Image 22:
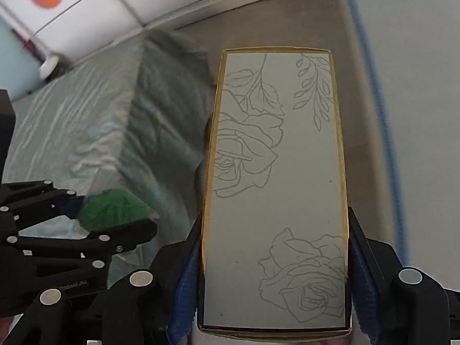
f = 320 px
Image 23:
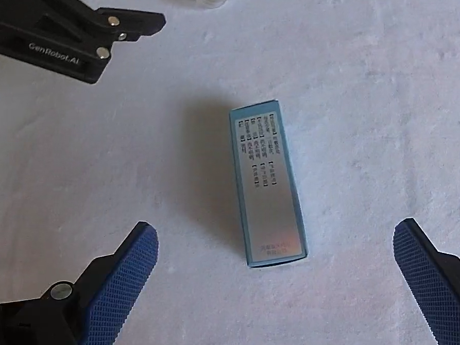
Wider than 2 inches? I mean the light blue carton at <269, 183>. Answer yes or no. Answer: no
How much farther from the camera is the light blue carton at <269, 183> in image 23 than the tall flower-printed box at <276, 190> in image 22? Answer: 1.2 inches
